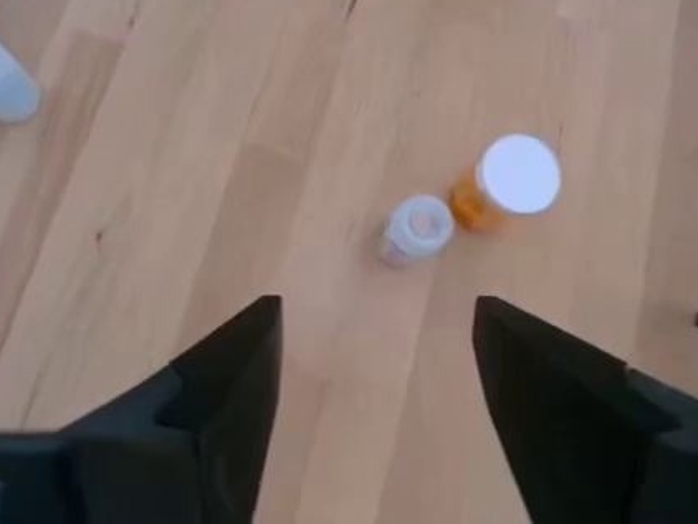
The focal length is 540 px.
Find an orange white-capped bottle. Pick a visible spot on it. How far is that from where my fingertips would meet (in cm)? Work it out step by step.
Where the fingertips would meet: at (377, 313), depth ~ 10.9 cm
Orange white-capped bottle: at (510, 187), depth ~ 29.1 cm
Ahead = object depth - fingertip depth = 29.1 - 10.9 = 18.2 cm
Right of the fingertips ~ 9.0 cm
Down from the fingertips ~ -3.8 cm
Straight-line distance = sqrt(ahead**2 + right**2 + down**2) = sqrt(18.2**2 + 9.0**2 + (-3.8)**2) = 20.7 cm
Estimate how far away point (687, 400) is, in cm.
6.4
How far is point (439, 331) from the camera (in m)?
0.34
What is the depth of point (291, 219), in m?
0.34
